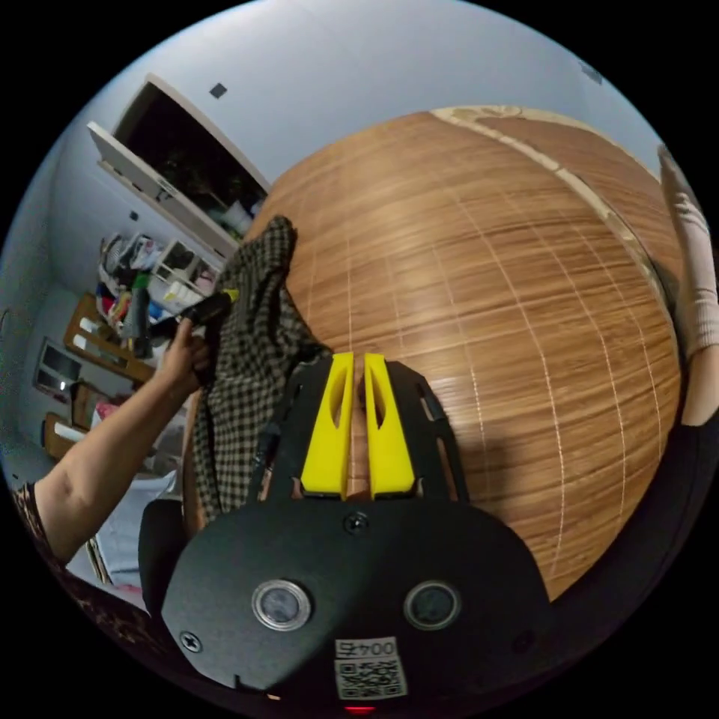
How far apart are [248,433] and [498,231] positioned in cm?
40.6

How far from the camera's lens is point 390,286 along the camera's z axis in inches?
9.34

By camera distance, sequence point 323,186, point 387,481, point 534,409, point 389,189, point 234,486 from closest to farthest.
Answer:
point 387,481 < point 534,409 < point 234,486 < point 389,189 < point 323,186

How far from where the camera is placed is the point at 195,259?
171.7 cm

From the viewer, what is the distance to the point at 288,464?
6.5 cm

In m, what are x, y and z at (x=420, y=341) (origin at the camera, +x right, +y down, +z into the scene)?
(0.059, -0.023, 0.200)

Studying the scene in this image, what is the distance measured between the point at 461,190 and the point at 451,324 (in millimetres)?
250

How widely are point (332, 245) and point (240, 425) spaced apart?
31.3cm

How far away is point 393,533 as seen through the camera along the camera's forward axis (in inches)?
1.67

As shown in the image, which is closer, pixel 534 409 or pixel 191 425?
pixel 534 409

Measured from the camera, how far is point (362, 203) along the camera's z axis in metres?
0.331

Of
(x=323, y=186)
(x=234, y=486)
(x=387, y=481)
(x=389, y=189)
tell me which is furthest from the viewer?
(x=323, y=186)

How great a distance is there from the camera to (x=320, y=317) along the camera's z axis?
27.0 centimetres

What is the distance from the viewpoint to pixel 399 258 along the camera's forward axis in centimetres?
24.6

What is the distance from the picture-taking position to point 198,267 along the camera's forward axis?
5.820 feet

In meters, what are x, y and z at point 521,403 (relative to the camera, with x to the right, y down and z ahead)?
(0.134, 0.031, 0.142)

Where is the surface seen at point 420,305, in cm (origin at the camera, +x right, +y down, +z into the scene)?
(6.4, -6.3, 21.2)

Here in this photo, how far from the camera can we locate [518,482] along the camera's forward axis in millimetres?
123

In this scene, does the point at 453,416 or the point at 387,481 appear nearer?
the point at 387,481

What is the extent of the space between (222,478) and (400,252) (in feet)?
1.309

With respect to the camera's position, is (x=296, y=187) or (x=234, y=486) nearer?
(x=234, y=486)

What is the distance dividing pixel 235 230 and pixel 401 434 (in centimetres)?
346.4

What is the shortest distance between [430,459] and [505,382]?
13.3cm
